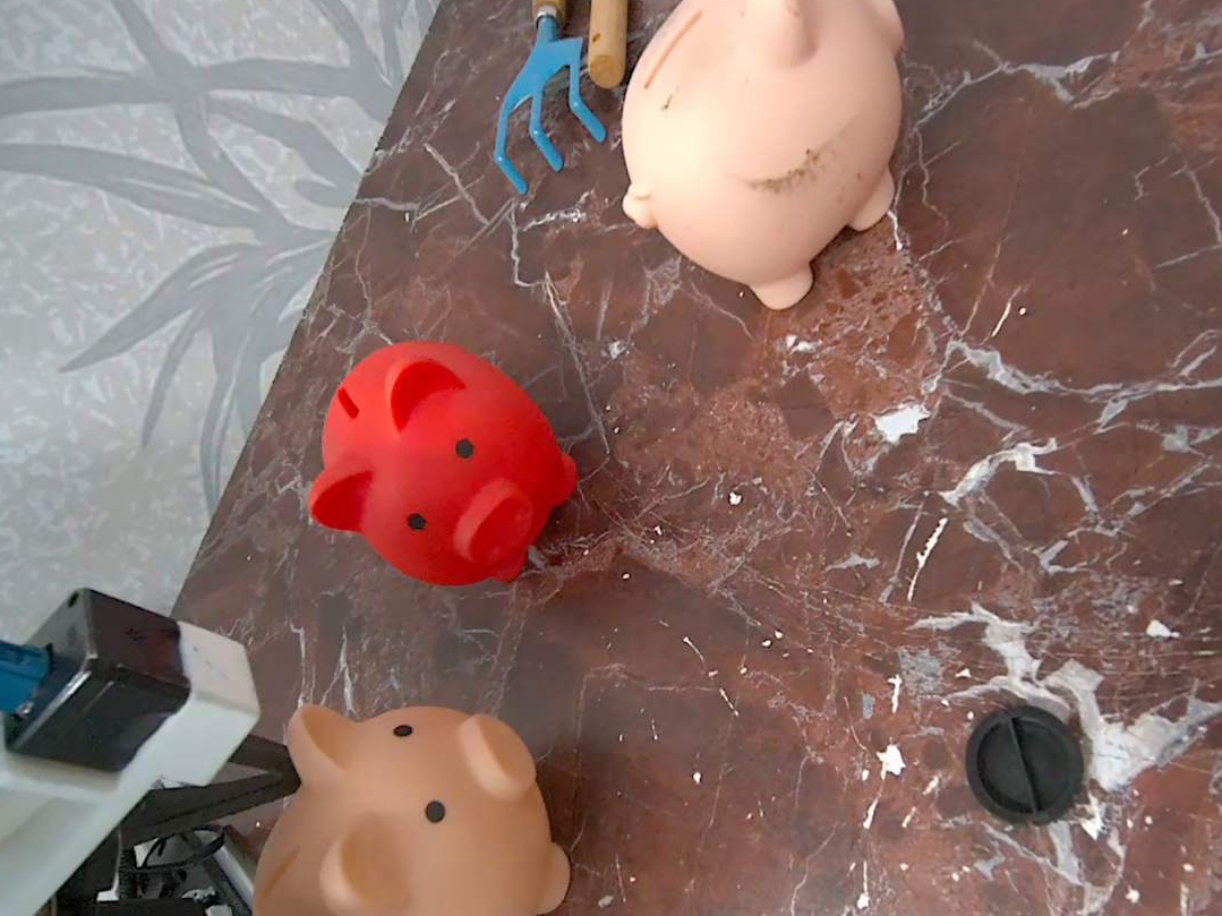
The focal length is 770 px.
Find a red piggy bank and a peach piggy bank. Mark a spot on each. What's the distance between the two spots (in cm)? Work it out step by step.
Red piggy bank: pixel (445, 470), depth ≈ 32.8 cm
Peach piggy bank: pixel (762, 106), depth ≈ 27.8 cm
Difference across the image ≈ 17.7 cm
Depth difference = 32.8 − 27.8 = 5.0 cm
Total distance = √(difference across the image² + depth difference²) = √(17.7² + 5.0²) = 18.4 cm
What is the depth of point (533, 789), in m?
0.31
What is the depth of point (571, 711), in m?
0.36
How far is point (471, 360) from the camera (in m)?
0.36
